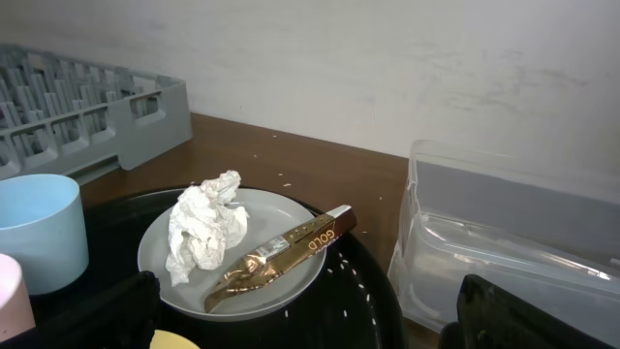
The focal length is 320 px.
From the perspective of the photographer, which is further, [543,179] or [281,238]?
[543,179]

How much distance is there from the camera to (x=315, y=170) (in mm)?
535

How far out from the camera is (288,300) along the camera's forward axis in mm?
261

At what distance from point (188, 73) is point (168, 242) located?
46.0 cm

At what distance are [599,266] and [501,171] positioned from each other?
0.530 ft

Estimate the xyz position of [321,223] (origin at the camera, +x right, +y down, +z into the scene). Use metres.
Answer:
(0.015, 0.052, 0.331)

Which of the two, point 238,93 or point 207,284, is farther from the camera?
point 238,93

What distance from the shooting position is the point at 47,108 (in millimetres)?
548

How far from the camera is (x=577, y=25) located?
458mm

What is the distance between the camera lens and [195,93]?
688 mm

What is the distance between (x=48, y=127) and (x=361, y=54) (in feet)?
1.542

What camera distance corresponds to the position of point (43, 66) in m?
0.664

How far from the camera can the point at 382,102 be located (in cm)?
58.5

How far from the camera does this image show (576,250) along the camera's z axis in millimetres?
394

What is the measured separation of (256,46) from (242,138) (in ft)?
0.589

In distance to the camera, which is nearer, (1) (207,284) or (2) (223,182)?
(1) (207,284)

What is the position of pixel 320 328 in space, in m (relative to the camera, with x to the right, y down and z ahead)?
(0.011, 0.135, 0.273)
